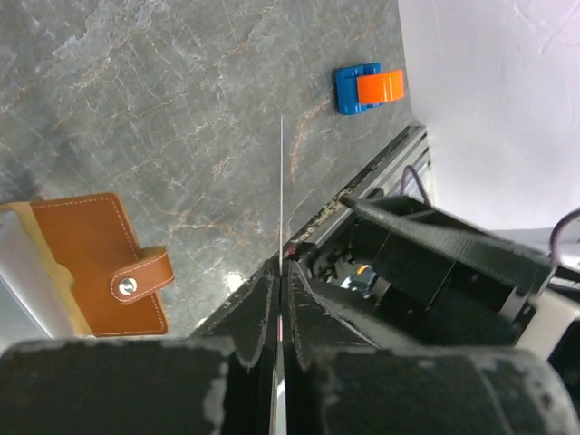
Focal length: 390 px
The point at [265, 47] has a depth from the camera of 39.1 cm.
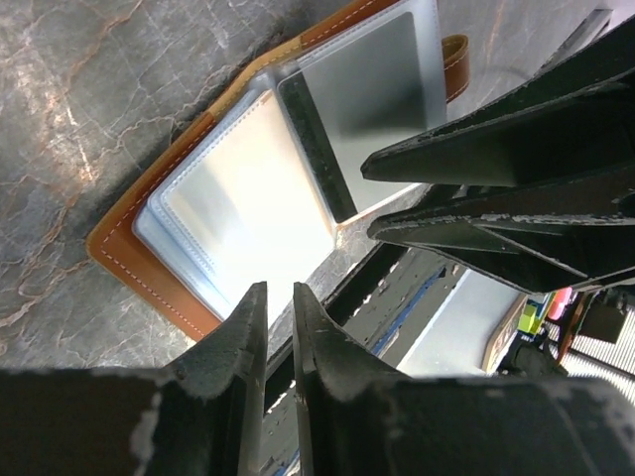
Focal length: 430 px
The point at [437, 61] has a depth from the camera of 16.9 cm.
